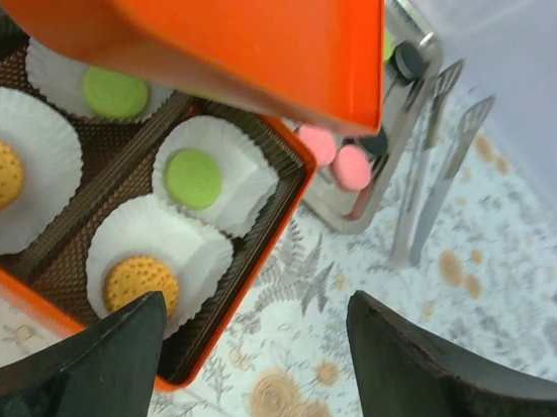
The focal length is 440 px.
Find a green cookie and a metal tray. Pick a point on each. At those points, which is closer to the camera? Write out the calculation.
Green cookie: pixel (193, 176), depth ≈ 32.4 cm
Metal tray: pixel (345, 209), depth ≈ 41.2 cm
Depths: 32.4 < 41.2
Closer: green cookie
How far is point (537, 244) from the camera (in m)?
0.589
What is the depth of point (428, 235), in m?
0.468
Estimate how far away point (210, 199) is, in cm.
33.0
